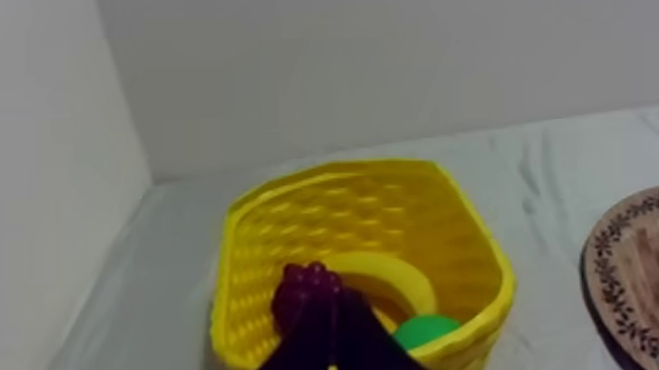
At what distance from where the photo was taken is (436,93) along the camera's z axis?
71.1cm

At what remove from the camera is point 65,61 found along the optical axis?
0.548 metres

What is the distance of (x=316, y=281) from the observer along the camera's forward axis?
0.389 m

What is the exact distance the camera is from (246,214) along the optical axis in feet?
1.343

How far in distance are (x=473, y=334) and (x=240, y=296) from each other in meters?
0.179

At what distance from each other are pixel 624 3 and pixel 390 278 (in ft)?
1.965

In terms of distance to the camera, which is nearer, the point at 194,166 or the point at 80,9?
the point at 80,9

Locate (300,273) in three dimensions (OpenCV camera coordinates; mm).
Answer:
(-24, 74, 400)

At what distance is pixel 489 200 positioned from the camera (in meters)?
0.548

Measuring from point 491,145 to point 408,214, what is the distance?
0.966 feet

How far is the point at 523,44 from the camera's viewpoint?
2.199 feet

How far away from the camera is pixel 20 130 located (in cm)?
44.9

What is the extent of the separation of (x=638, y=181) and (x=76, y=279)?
695 millimetres

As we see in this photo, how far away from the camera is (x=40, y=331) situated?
1.384 feet

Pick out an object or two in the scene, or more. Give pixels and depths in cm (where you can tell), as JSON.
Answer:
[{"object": "yellow toy banana", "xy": [396, 286], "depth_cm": 40.4}, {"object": "green toy fruit", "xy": [426, 330]}]

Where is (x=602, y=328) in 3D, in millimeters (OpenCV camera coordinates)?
(231, 119, 348)

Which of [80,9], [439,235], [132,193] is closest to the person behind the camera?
[439,235]

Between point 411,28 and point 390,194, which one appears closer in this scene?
point 390,194
